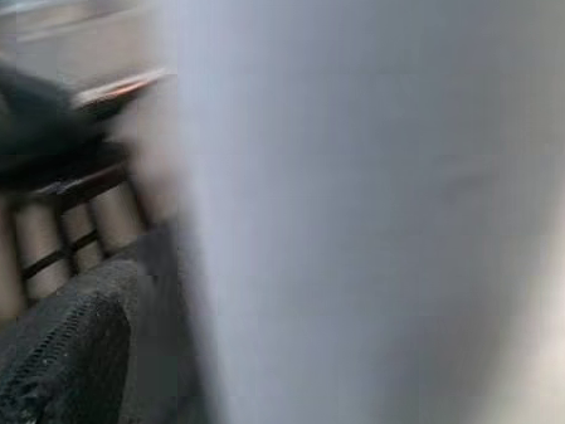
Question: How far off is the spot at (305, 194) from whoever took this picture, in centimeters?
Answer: Its depth is about 4.5cm.

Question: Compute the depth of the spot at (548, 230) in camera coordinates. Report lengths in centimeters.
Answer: Approximately 4.7cm.

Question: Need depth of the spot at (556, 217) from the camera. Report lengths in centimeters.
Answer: Around 4.7cm.

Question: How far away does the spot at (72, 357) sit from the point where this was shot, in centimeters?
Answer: About 6.7cm from the camera.

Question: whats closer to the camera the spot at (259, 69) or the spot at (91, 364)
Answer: Going with the spot at (259, 69).

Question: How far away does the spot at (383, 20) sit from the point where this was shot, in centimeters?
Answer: The camera is 3.9cm from the spot at (383, 20).

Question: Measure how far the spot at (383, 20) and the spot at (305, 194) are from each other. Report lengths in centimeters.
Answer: approx 1.5cm

